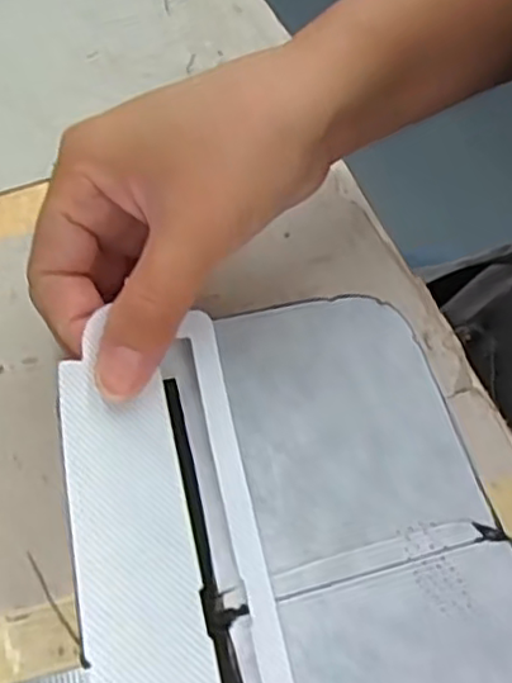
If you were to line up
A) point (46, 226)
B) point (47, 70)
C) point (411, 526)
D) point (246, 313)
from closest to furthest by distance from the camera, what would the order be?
point (46, 226), point (411, 526), point (246, 313), point (47, 70)

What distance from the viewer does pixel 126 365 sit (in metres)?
0.215

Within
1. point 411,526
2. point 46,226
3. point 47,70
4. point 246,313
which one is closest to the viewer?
point 46,226

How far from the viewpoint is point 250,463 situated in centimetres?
25.7

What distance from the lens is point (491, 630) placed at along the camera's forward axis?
0.235 m

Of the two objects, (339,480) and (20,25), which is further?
(20,25)

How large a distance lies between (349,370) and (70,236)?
11.1cm

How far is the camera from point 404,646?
233 millimetres

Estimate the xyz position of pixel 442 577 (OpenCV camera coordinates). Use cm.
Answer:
(5.6, 7.0, 24.2)

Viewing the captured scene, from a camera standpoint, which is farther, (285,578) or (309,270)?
(309,270)

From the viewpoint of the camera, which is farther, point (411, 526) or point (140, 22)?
point (140, 22)

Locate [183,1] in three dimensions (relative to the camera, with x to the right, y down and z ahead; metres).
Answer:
(-0.038, -0.177, 0.375)

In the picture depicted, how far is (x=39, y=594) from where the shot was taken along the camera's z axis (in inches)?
9.40

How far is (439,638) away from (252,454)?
7.6cm

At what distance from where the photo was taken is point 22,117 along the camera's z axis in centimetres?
33.3

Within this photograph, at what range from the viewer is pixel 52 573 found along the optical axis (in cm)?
24.1

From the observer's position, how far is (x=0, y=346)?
27.6 cm

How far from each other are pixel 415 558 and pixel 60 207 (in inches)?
5.99

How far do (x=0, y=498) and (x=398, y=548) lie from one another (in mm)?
127

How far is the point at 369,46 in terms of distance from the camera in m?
0.236

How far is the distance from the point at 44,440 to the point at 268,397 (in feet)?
0.254

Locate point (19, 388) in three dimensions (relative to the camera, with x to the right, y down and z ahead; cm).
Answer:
(-8.4, 1.6, 27.1)

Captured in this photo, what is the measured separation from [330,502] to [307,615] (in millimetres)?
34
